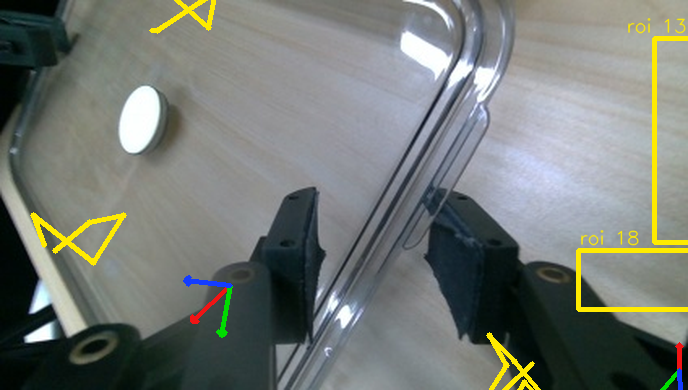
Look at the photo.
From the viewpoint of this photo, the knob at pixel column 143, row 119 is 18.4 centimeters away.
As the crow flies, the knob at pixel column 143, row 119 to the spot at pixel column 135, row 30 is 7.9 centimeters.
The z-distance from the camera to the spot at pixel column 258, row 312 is 5.8 centimeters.
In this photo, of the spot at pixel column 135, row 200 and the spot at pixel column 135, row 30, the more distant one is the spot at pixel column 135, row 30.
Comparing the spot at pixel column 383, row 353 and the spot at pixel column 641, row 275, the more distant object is the spot at pixel column 383, row 353.
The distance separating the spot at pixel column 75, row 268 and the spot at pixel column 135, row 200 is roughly 5.7 centimeters.
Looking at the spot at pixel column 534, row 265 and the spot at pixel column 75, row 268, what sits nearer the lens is the spot at pixel column 534, row 265.
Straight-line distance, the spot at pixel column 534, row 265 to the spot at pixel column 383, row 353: 6.0 centimeters.
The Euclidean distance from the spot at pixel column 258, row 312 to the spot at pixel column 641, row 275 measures 9.1 centimeters.
